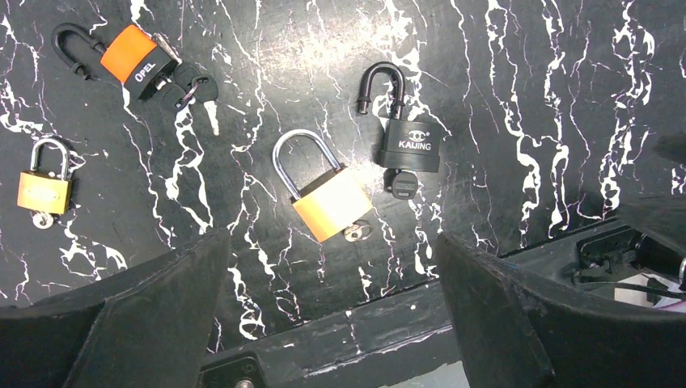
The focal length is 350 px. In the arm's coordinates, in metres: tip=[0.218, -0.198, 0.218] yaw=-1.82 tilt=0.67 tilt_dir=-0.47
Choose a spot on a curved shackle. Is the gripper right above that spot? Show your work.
Curved shackle: at (298, 132)
Going straight down, the gripper lands at: (297, 169)
Gap right in the image ≈ 0.001 m
Gap up in the image ≈ 0.035 m
Image right, in the arm's axes = (cos(yaw), sin(yaw)) = (cos(-1.82), sin(-1.82)) = (-0.247, -0.969)
Image up, in the arm's axes = (-sin(yaw), cos(yaw)) = (0.969, -0.247)
Move = gap right · image right + gap up · image up = 0.001 · (-0.247, -0.969) + 0.035 · (0.969, -0.247) = (0.034, -0.010) m
Goal = tip + move = (0.218, -0.198) + (0.034, -0.010) = (0.252, -0.208) m
Distance to move = √(0.034² + (-0.010)²) = 0.035 m
Lined up (within 0.02 m)? 0.035 ≥ 0.02, so no
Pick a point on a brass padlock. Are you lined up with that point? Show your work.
Brass padlock: at (332, 204)
Going straight down, the gripper lands at: (297, 169)
Gap right in the image ≈ 0.032 m
Gap up in the image ≈ -0.033 m
Image right, in the arm's axes = (cos(yaw), sin(yaw)) = (cos(-1.82), sin(-1.82)) = (-0.247, -0.969)
Image up, in the arm's axes = (-sin(yaw), cos(yaw)) = (0.969, -0.247)
Move = gap right · image right + gap up · image up = 0.032 · (-0.247, -0.969) + (-0.033) · (0.969, -0.247) = (-0.040, -0.023) m
Goal = tip + move = (0.218, -0.198) + (-0.040, -0.023) = (0.178, -0.221) m
Distance to move = √((-0.040)² + (-0.023)²) = 0.046 m
Lined up (within 0.02 m)? 0.046 ≥ 0.02, so no
